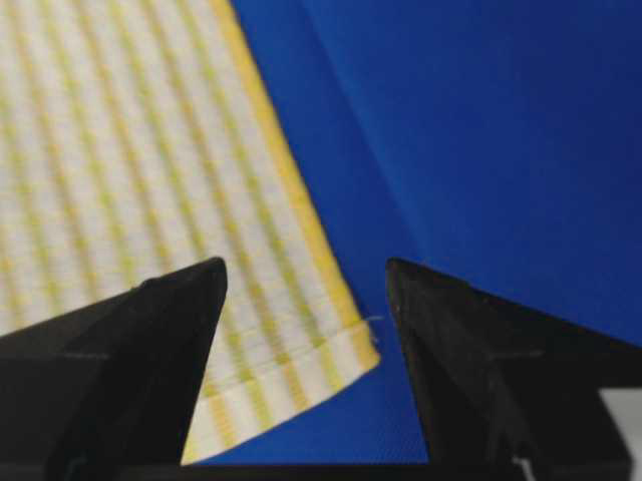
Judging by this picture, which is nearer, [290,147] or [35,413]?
[35,413]

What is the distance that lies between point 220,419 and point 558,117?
0.182 meters

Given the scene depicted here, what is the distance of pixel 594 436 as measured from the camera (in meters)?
0.069

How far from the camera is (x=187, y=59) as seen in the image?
0.275 metres

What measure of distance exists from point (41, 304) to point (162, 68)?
108 millimetres

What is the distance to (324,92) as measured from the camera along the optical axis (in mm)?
276

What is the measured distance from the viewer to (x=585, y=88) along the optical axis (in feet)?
0.911

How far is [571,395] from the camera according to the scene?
0.077m

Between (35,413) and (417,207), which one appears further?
(417,207)

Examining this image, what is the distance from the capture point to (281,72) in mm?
278

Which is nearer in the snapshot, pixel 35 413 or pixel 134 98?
pixel 35 413

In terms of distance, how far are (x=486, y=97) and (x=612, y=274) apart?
0.290 ft

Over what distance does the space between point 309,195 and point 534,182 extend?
0.090 metres

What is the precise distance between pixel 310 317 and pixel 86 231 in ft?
0.296

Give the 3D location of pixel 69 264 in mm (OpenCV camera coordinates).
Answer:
(-91, 5, 241)

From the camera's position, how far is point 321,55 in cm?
28.1

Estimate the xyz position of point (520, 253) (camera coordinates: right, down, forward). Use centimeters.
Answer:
(7.7, 0.1, 24.9)

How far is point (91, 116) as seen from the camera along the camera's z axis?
26.3 centimetres

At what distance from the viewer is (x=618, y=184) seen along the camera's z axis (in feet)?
0.854

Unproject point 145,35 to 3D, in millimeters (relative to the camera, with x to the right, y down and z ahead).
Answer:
(-73, -92, 278)

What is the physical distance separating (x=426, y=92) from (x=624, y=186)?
0.289ft
